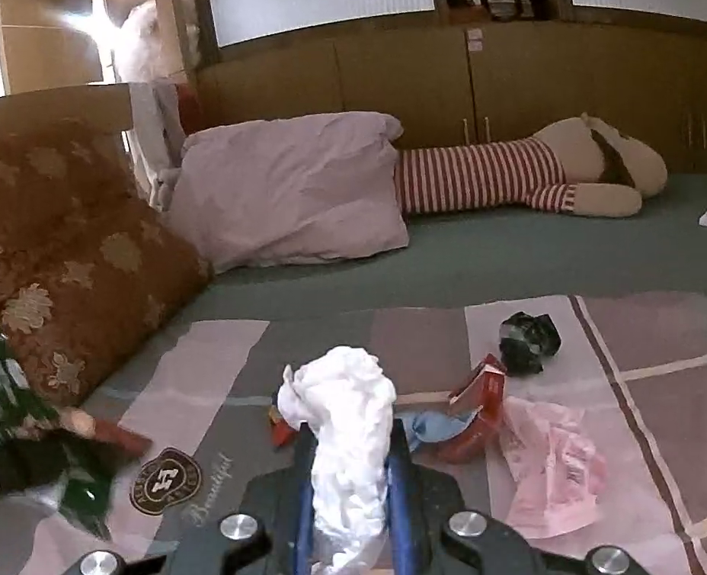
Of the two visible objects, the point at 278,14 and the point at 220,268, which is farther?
the point at 278,14

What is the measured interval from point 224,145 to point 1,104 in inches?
20.42

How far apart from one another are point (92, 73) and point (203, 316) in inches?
96.31

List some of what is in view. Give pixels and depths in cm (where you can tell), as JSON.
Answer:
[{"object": "blue rag", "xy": [433, 424], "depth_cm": 35.8}, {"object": "patterned brown cushion", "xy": [41, 248], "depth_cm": 55.1}, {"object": "red carton", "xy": [478, 403]}, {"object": "pink plastic bag", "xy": [552, 463], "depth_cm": 28.7}, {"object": "striped plush toy", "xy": [522, 174], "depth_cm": 99.1}, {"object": "pink pillow", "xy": [292, 188], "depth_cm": 91.7}]

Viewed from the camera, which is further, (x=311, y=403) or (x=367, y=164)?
(x=367, y=164)

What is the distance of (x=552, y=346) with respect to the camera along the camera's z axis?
45.7 centimetres

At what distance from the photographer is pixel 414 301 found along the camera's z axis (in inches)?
26.16

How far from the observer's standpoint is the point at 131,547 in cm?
31.8

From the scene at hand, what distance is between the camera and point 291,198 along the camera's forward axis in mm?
899

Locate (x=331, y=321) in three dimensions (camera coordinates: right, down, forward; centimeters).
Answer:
(-3.1, 4.6, 64.4)

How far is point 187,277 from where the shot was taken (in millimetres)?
766

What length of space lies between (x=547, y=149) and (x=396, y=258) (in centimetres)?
49.4

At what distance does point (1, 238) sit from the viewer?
1.648 ft

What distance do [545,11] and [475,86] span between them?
0.428 metres

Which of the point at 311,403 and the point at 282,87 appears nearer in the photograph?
the point at 311,403

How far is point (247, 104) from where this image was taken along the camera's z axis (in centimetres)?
135.6

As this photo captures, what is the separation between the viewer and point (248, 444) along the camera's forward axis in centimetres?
43.2

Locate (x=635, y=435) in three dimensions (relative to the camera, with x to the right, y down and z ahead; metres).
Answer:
(0.252, 0.128, 0.351)
